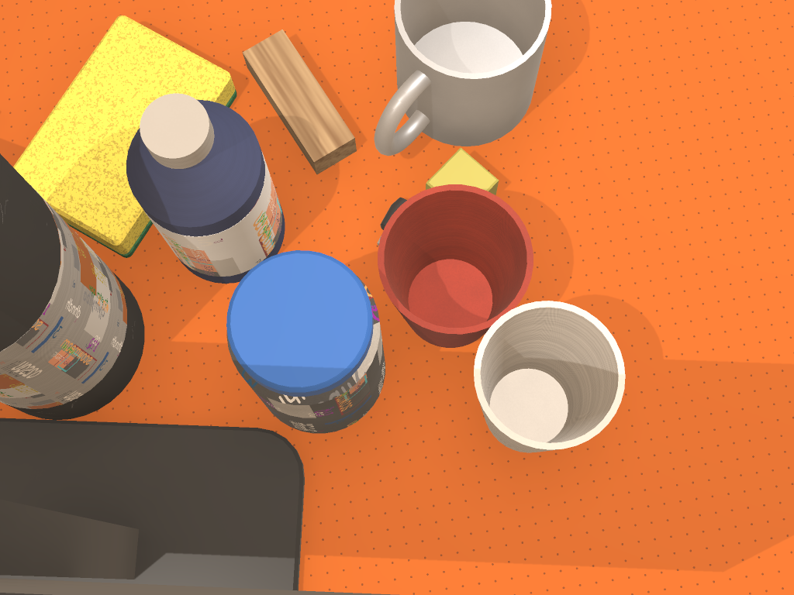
viewer distance to the cup at <548, 376>: 62.3 centimetres.
camera range gap the point at <629, 346> over the bottle at <205, 187>: 10.2 centimetres.
3D dist the bottle at <205, 187> to the mug at <463, 49>: 20.8 centimetres.
the mug at <463, 49> depth value: 66.9 centimetres.
larger camera distance the jar at <308, 340> or the point at <409, 521>: The point at <409, 521>.
the point at <282, 431> depth from viewpoint: 62.2 centimetres.
